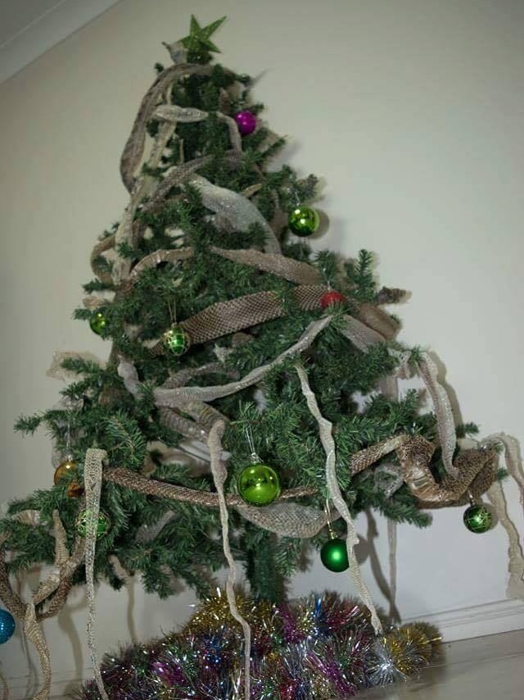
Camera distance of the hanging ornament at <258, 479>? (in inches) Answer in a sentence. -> In this image, the depth of the hanging ornament at <258, 479> is roughly 68.4 inches.
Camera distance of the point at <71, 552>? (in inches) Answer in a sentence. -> In this image, the depth of the point at <71, 552> is roughly 73.4 inches.
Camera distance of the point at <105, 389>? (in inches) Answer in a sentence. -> In this image, the depth of the point at <105, 389> is roughly 81.3 inches.
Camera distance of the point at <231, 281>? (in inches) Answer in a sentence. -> In this image, the depth of the point at <231, 281> is roughly 83.0 inches.
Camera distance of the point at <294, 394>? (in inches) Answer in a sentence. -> In this image, the depth of the point at <294, 394> is roughly 74.8 inches.
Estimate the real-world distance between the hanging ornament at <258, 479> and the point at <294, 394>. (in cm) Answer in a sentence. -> Taking depth into account, the hanging ornament at <258, 479> and the point at <294, 394> are 23.4 centimetres apart.
